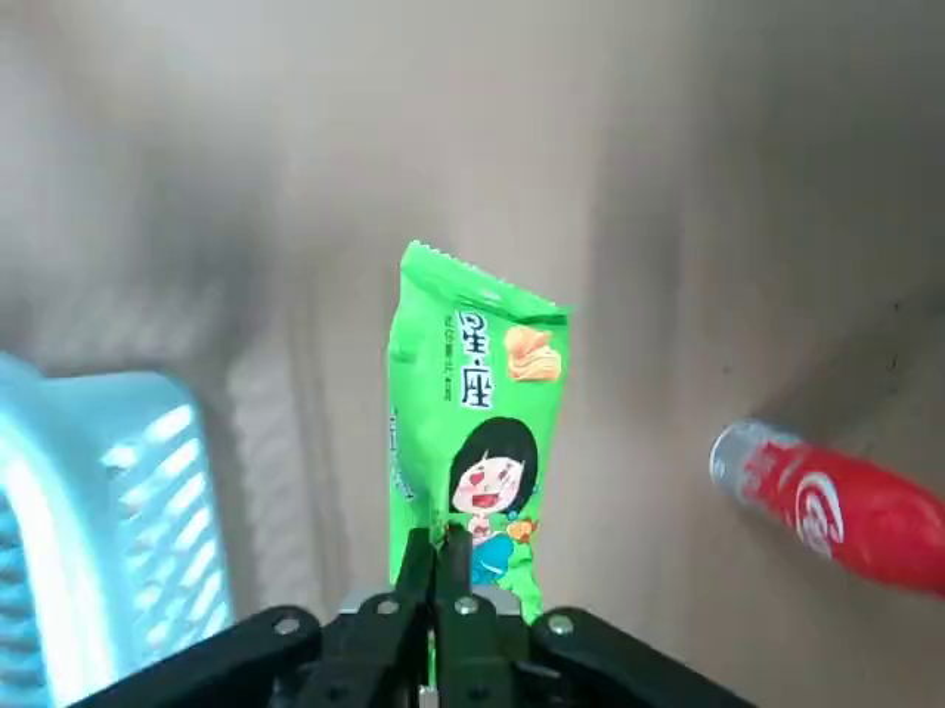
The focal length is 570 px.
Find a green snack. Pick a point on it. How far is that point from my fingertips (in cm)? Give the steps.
Where the fingertips would meet: pixel (443, 556), depth ~ 15.6 cm
Green snack: pixel (473, 427), depth ~ 14.6 cm
Forward = object depth - fingertip depth = 14.6 - 15.6 = -1.0 cm
Right of the fingertips ~ 0.8 cm
Down from the fingertips ~ -3.7 cm
Distance = sqrt(forward**2 + right**2 + down**2) = sqrt((-1.0)**2 + 0.8**2 + (-3.7)**2) = 3.9 cm
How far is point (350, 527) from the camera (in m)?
0.348
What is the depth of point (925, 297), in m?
0.369
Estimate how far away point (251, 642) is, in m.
0.097
